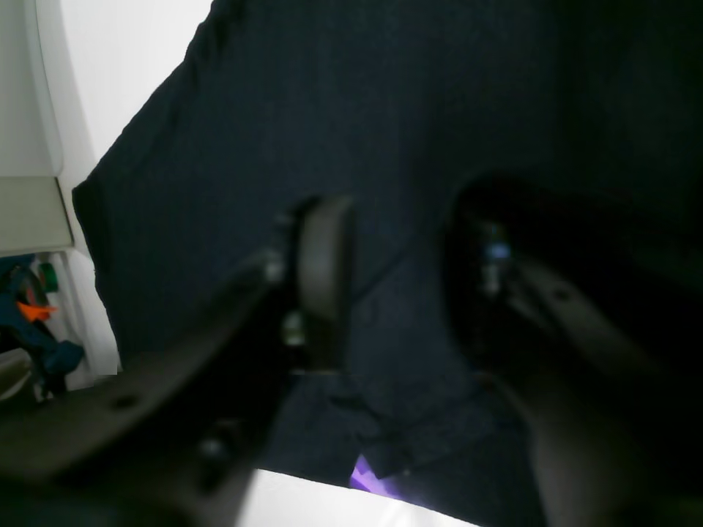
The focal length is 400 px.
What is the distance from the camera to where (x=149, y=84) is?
37.9 cm

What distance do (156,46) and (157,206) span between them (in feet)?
0.444

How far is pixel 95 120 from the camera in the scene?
1.620 ft

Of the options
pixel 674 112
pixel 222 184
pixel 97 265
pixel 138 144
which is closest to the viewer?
pixel 674 112

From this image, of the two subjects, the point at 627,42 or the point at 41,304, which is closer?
the point at 627,42

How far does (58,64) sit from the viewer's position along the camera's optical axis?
0.557m

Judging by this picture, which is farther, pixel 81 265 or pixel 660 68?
pixel 81 265

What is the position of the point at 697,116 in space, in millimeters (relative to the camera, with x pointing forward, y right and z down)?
(97, 93, -40)

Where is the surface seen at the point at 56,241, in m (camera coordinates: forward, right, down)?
(0.633, -0.422, -0.031)

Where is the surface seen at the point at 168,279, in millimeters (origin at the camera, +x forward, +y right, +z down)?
(397, -168, 15)

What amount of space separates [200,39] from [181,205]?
4.79 inches

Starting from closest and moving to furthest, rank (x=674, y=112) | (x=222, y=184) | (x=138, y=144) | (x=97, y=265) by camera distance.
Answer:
(x=674, y=112) → (x=222, y=184) → (x=138, y=144) → (x=97, y=265)

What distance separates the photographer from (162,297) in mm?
418

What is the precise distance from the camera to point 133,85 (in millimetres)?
402

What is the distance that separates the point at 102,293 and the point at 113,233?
0.113 meters

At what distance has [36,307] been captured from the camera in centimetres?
71.8

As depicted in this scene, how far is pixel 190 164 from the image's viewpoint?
1.021ft

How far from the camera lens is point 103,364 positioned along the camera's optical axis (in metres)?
0.652

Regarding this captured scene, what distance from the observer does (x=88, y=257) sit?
60.5 centimetres

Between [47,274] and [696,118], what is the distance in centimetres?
90.5

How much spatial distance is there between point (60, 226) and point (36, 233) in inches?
1.14

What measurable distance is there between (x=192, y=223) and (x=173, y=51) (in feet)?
0.454

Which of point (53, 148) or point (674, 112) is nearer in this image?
point (674, 112)
